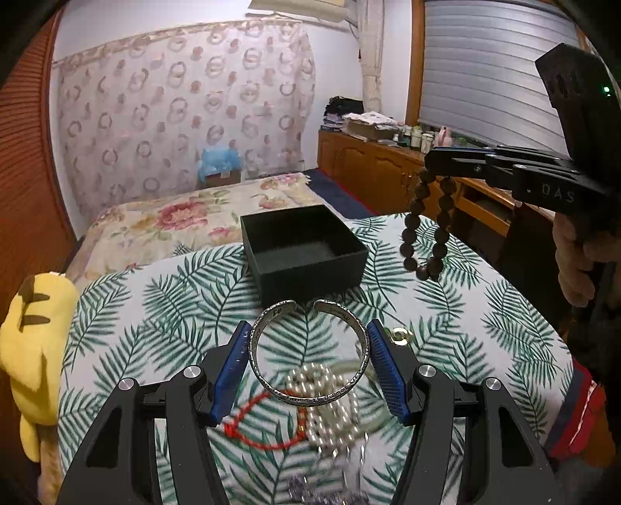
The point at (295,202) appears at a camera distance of 1.2 metres.
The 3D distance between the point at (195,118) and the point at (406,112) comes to 1.8 metres.
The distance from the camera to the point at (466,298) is 0.3 metres.
